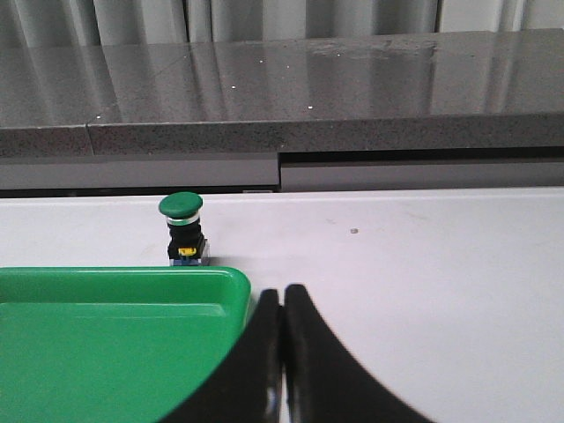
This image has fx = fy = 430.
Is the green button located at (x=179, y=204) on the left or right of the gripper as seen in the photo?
left
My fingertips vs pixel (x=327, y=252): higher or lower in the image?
lower
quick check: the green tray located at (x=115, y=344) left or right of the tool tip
left
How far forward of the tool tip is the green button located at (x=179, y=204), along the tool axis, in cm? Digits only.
25
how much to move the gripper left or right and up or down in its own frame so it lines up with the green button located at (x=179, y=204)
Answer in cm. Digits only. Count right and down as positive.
-9, 6
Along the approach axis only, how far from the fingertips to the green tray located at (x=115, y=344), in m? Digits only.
0.18
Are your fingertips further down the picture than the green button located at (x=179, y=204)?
yes
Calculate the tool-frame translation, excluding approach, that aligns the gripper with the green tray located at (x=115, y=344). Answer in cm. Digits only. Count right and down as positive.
-13, 15
